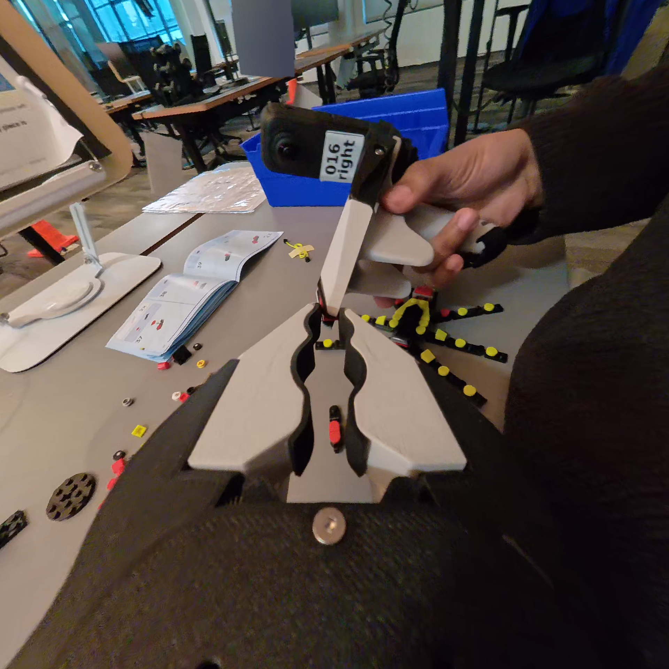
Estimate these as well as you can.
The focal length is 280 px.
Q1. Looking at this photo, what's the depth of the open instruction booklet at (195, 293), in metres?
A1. about 0.335 metres

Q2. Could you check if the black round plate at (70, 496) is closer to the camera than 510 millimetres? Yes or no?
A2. yes

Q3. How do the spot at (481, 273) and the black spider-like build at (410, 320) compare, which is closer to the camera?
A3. the black spider-like build at (410, 320)

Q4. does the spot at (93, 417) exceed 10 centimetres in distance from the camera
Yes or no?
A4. yes

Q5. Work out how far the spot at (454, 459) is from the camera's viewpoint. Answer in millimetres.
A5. about 65 millimetres

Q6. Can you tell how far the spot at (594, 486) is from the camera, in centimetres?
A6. about 11.9 centimetres

